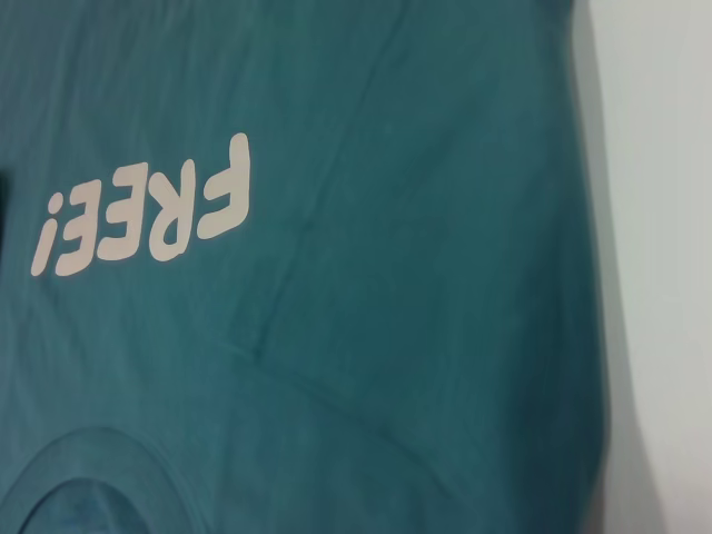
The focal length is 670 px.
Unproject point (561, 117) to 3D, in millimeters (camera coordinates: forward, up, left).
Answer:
(220, 49, -64)

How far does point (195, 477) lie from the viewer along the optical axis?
28.0 centimetres

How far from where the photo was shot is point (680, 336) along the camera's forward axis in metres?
0.187

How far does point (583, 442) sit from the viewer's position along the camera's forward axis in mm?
196

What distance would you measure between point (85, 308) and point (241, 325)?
0.394ft

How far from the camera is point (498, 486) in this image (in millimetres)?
203

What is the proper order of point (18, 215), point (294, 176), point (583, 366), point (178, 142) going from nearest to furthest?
1. point (583, 366)
2. point (294, 176)
3. point (178, 142)
4. point (18, 215)

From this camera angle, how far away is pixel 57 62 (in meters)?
0.446

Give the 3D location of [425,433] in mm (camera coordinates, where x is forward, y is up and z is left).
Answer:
(223, -54, -21)

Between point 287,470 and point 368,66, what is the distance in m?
0.164

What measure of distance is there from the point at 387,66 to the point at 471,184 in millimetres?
70

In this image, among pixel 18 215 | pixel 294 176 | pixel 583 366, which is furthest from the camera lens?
pixel 18 215

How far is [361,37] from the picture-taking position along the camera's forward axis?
11.28 inches

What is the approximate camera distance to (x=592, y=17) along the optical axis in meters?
0.226

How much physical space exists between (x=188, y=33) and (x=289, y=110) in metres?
0.102

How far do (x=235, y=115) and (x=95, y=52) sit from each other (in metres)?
0.152

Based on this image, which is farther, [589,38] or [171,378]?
[171,378]

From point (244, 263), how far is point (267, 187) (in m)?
0.035

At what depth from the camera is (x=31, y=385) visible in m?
0.372

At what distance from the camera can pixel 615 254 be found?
0.203 m

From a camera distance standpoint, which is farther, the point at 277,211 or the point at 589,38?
the point at 277,211

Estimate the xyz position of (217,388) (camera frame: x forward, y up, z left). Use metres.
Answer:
(0.287, -0.051, 0.062)

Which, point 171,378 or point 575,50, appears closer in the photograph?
point 575,50
